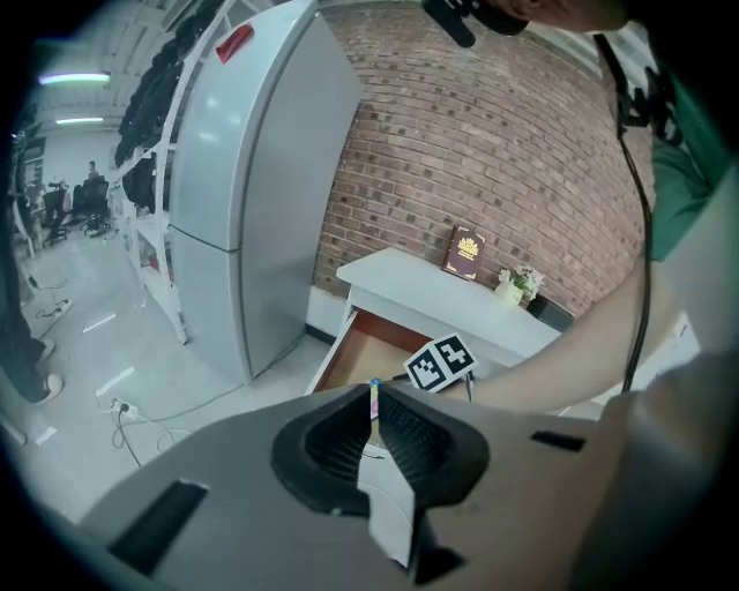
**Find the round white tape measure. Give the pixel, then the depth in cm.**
Not in the image.

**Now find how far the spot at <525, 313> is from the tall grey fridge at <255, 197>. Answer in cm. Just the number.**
112.5

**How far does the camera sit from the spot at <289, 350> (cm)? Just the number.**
101.7

